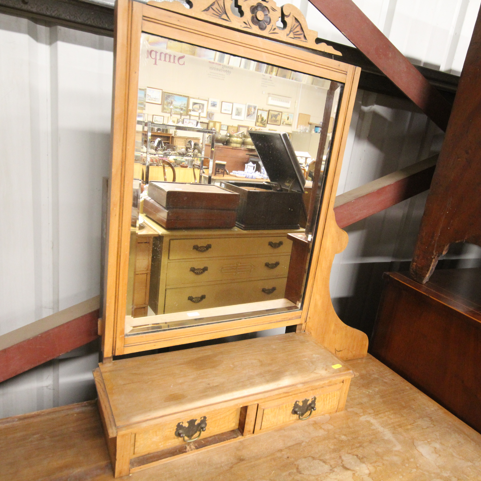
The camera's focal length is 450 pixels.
### Tell me the width of the bevelled mirror glass at column 222, row 184 in the real world. No need to be exact.
I'd say 42 cm.

### How long is the bevelled mirror glass at column 222, row 184, measured along its longest visible side? No need to be exact.
Probably 60 cm.

### What's the distance from my viewpoint to the bevelled mirror glass at column 222, row 184? No need to be exact.
Looks like 102 cm.

